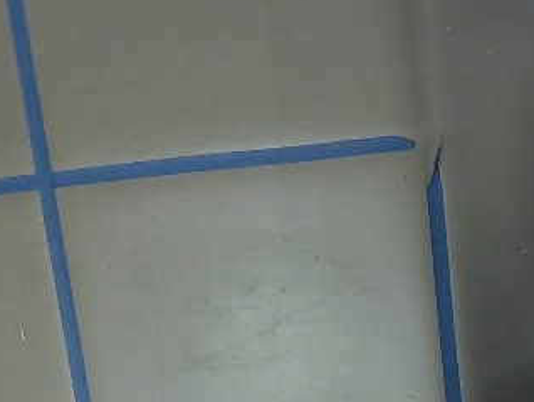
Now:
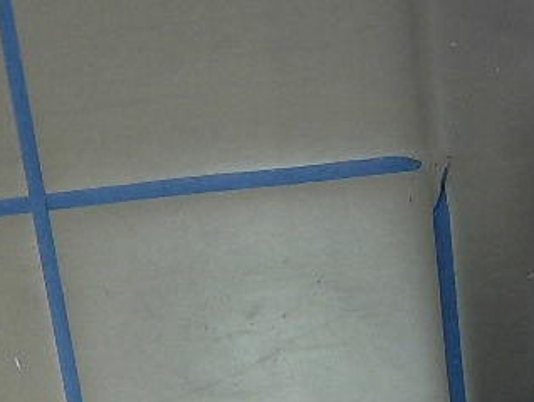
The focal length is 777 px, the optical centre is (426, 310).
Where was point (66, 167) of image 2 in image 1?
[72, 146]
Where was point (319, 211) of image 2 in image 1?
[317, 188]
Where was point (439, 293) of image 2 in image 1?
[433, 268]
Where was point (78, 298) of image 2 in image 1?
[82, 273]
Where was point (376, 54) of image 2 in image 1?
[373, 37]
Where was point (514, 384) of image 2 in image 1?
[506, 357]
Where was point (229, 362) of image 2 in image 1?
[229, 335]
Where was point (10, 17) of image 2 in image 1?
[19, 0]
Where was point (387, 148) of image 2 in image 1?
[383, 128]
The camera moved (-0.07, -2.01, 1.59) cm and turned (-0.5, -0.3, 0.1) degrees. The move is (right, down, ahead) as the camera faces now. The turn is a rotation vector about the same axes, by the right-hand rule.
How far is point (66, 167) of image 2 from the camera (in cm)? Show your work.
Same point in image 1: (72, 146)
Lens distortion: small
Corrected for the turn = (72, 146) rotated by (0.5, 0.3, -0.1) degrees = (76, 140)
Disparity in y = 140 - 167 = -27 px
Pixels from centre = 140 - 310 = -170 px
Depth = (focal length * move down - pixels from centre * move ahead) / disparity = (777 * (-2.01) - (-170) * 1.59) / (-27) = (-1561.77 - (-270.3)) / (-27) = -1291.47 / (-27) = 47.8 cm
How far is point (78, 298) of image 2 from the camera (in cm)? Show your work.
Same point in image 1: (82, 273)
Lens distortion: small
Corrected for the turn = (82, 273) rotated by (0.5, 0.3, -0.1) degrees = (87, 267)
Disparity in y = 267 - 298 = -31 px
Pixels from centre = 267 - 310 = -43 px
Depth = (focal length * move down - pixels from centre * move ahead) / disparity = (777 * (-2.01) - (-43) * 1.59) / (-31) = (-1561.77 - (-68.37)) / (-31) = -1493.4 / (-31) = 48.2 cm
